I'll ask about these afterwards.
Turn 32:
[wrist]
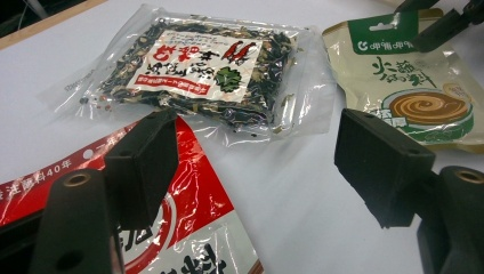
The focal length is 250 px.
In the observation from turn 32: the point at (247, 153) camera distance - 21.1 centimeters
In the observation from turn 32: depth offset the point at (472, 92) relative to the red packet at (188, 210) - 5.5 centimeters
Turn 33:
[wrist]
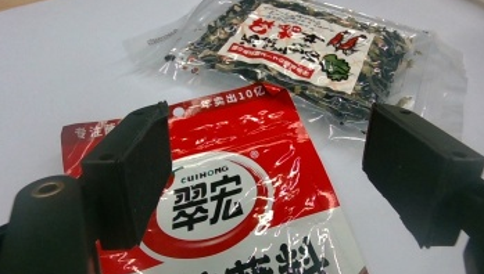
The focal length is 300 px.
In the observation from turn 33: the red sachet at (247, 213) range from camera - 17.6 centimeters
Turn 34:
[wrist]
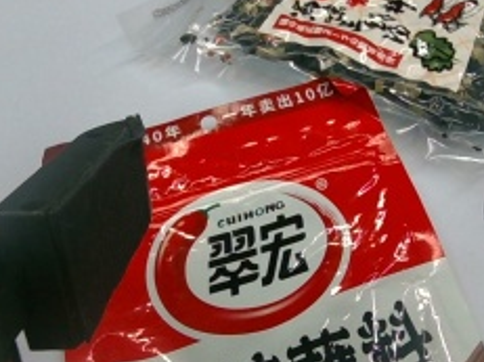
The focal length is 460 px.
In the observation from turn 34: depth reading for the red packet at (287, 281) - 18.6 centimeters
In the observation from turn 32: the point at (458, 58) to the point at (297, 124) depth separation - 5.4 centimeters
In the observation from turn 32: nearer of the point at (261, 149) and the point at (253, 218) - the point at (253, 218)
